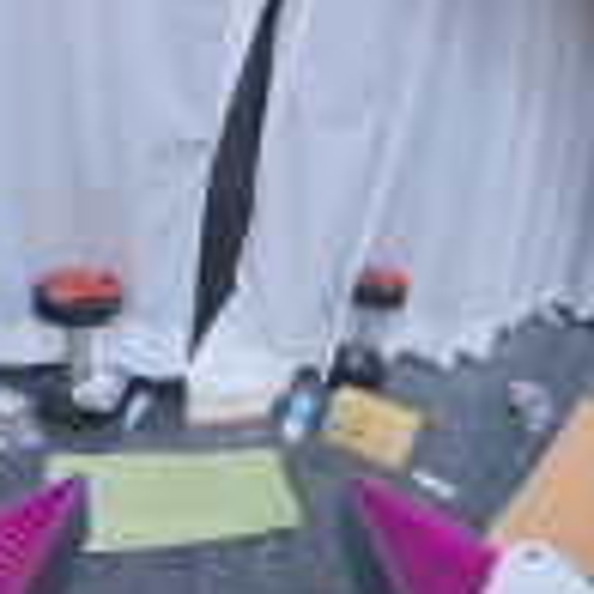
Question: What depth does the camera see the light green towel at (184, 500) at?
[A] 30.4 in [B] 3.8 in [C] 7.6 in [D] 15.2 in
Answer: [A] 30.4 in

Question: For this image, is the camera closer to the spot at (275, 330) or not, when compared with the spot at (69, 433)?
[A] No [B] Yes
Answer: [A] No

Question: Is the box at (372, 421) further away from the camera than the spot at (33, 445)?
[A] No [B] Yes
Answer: [B] Yes

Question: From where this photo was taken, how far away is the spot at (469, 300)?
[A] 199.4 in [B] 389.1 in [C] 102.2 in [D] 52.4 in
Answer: [D] 52.4 in

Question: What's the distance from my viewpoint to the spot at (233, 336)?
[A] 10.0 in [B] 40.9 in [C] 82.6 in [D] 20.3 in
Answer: [B] 40.9 in

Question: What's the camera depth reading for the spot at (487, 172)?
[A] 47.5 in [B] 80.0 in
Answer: [A] 47.5 in

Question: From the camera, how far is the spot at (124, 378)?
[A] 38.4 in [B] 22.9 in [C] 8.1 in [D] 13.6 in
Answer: [A] 38.4 in

